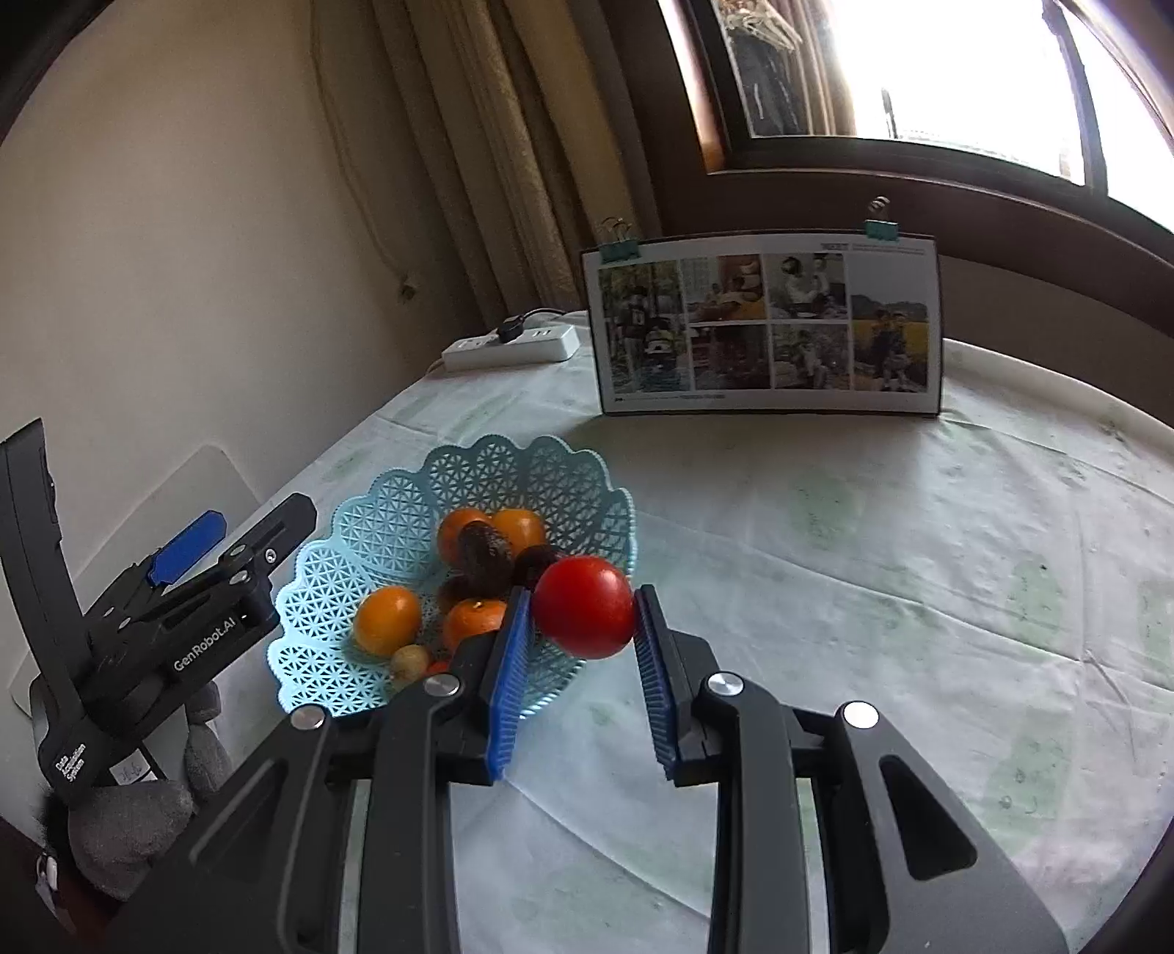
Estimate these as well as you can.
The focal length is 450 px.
Of the orange at (389,614) and the clipped photo board at (772,319), the larger object in real life is the clipped photo board.
With respect to the clipped photo board at (772,319), the orange at (389,614) is positioned to the left in the frame.
Left/right direction to push the basket at (381,541) to the clipped photo board at (772,319): right.
